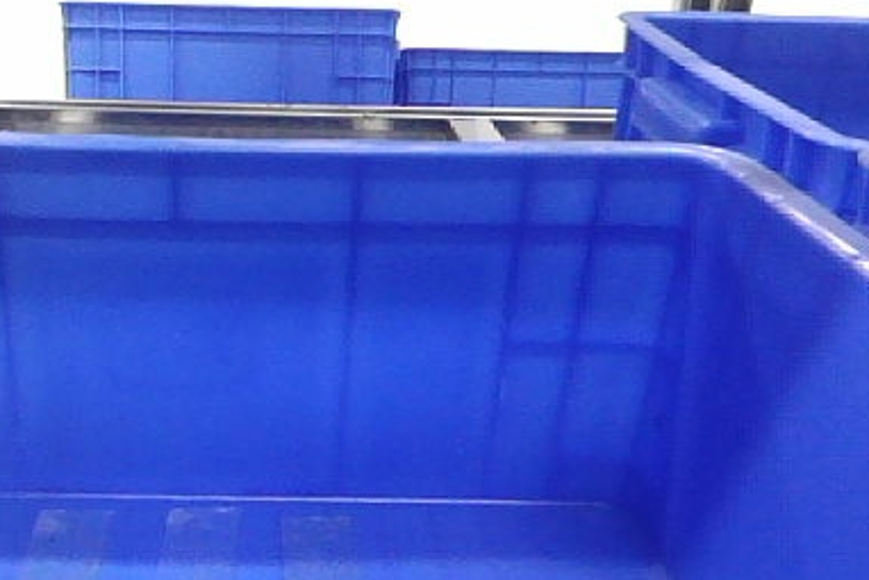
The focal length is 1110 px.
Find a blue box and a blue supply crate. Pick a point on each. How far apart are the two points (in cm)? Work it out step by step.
Blue box: pixel (829, 92), depth ≈ 68.8 cm
Blue supply crate: pixel (126, 51), depth ≈ 122.7 cm
Gap in the image plane ≈ 53.9 cm
Depth gap = 122.7 - 68.8 = 53.9 cm
Total distance = sqrt(gap in the image plane^2 + depth gap^2) = sqrt(53.9^2 + 53.9^2) = 76.2 cm
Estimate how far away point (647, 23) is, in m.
0.652
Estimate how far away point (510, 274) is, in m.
0.430
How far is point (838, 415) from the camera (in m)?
0.322
